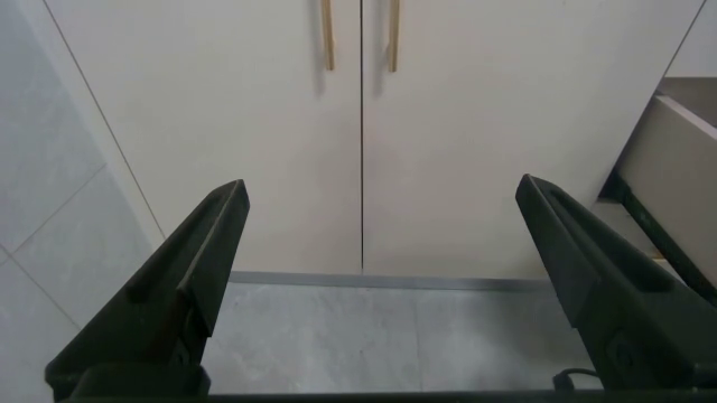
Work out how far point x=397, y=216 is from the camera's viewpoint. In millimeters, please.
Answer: Approximately 655 mm
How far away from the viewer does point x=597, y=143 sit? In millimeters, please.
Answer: Approximately 530 mm
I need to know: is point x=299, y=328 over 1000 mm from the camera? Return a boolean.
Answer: False
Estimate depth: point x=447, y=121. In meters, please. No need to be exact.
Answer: Approximately 0.52 m
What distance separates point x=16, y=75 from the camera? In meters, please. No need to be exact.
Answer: Approximately 0.45 m
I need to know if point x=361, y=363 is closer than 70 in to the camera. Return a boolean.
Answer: True
